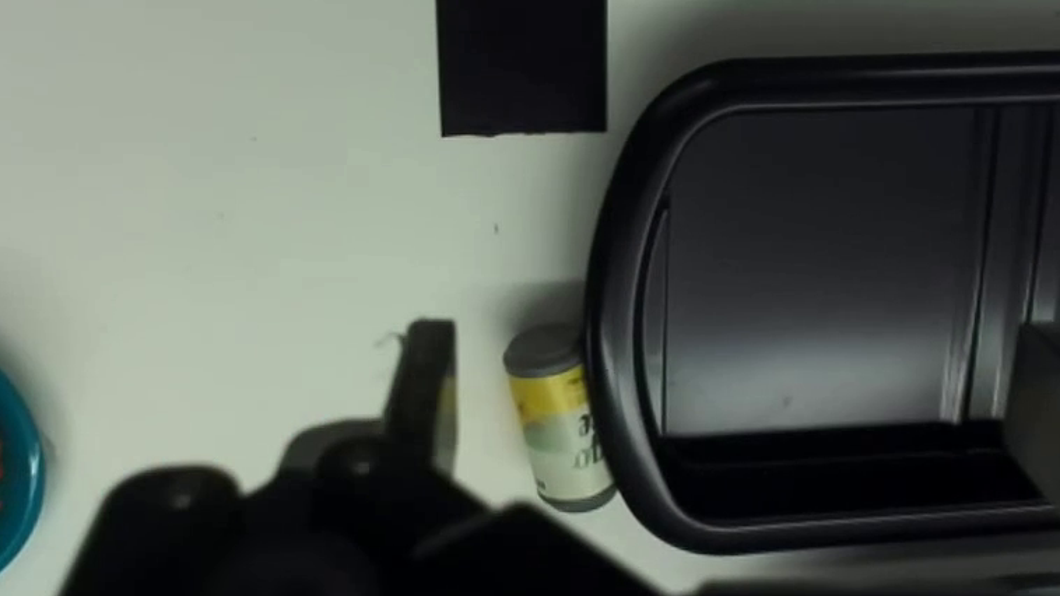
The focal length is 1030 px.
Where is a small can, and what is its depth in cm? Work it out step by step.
Pixel: (541, 358)
Endpoints: (537, 328), (578, 511)
Apparent size = √((578 - 537)² + (511 - 328)²) = 188 px
Actual size ≈ 5.8 cm
Distance from the camera = focal length · actual size / apparent size = 1030 · 5.8 / 188 = 31.8 cm
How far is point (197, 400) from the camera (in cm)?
32.0
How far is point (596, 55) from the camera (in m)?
0.30
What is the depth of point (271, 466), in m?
0.33
